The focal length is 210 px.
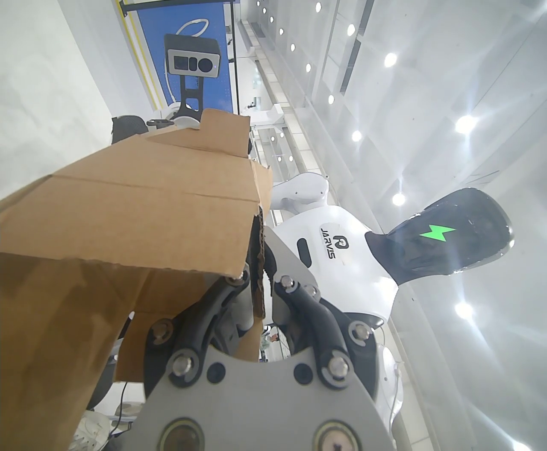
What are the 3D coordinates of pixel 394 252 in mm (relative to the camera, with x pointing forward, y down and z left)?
(480, 55, -319)

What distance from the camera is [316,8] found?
15.750ft

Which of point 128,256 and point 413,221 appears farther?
point 413,221

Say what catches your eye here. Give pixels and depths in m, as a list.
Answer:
- carton (127,212): 0.067 m

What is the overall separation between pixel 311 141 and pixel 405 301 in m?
4.86

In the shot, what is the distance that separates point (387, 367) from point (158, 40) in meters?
3.30

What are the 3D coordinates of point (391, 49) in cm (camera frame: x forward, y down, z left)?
(372.5, -354.5, -256.4)

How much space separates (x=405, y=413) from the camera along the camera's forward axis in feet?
12.46

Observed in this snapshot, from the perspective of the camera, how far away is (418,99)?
138.42 inches

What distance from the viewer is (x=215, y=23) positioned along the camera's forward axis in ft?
6.95

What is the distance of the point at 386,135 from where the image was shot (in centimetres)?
422.2

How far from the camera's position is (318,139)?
5.90 m

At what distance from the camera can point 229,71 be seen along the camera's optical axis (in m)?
2.57

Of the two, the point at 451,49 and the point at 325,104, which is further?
the point at 325,104

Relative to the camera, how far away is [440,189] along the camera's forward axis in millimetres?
3433

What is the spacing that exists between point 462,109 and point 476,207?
4174mm

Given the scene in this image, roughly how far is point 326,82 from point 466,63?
325.6 centimetres

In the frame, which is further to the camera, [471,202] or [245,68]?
[245,68]
